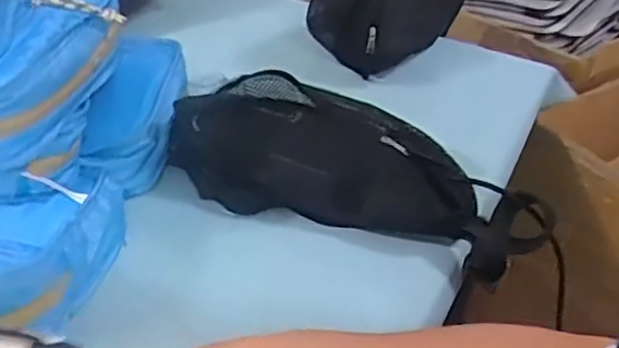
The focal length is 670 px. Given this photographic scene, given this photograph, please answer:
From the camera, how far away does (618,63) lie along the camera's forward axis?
97.0 centimetres

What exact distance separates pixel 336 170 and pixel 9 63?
0.835ft

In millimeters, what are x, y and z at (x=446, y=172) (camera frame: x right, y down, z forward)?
(120, -1, 587)

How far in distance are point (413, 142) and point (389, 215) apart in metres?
0.083

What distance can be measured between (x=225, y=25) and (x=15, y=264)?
488 mm

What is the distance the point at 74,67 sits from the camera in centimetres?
50.4

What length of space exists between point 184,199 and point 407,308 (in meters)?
0.215

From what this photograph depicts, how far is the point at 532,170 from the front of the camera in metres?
0.823

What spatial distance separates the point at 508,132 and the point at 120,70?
0.455m

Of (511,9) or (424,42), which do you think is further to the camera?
(511,9)

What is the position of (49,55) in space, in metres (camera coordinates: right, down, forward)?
(-0.186, -0.085, 0.481)

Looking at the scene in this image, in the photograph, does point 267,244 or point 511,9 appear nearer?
point 267,244

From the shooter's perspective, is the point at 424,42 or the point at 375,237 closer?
the point at 375,237

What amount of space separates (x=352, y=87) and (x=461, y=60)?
166 mm

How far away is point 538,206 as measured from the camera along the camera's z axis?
1.927 ft

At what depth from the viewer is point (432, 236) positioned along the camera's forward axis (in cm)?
56.0

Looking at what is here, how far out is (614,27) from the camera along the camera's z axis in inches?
45.12

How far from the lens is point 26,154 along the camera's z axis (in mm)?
497

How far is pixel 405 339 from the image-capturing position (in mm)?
382

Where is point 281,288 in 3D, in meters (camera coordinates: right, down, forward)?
(-0.022, 0.092, 0.537)

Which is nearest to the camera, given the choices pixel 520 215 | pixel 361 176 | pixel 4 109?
pixel 4 109

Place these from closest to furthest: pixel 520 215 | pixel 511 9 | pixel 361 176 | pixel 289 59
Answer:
pixel 361 176, pixel 520 215, pixel 289 59, pixel 511 9

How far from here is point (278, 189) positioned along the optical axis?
0.568 metres
